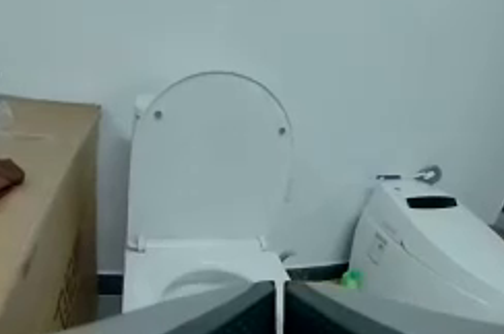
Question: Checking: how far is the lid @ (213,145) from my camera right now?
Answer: 65 cm

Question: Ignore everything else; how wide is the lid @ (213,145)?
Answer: 35 cm

